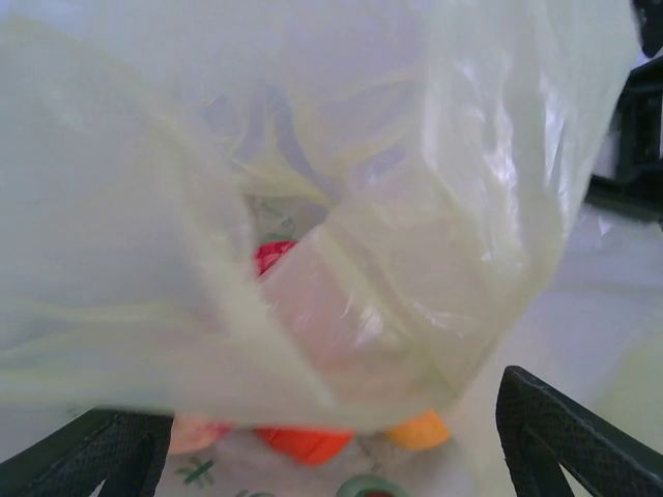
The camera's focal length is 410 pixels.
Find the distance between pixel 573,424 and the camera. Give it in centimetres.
From the look of it, pixel 573,424 is 7 cm from the camera.

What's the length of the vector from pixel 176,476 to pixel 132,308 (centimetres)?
The distance of pixel 176,476 from pixel 132,308 is about 9 cm.

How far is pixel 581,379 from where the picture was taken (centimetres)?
From the lens, pixel 581,379 is about 36 cm away.

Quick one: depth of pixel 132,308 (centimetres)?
Pixel 132,308 has a depth from the camera of 22 cm.

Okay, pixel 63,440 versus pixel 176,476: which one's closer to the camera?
In the depth comparison of pixel 63,440 and pixel 176,476, the closer one is pixel 63,440.

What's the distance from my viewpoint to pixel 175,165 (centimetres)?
Pixel 175,165 has a depth from the camera of 26 cm.

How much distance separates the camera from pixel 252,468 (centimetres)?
In this image, the depth of pixel 252,468 is roughly 23 cm.

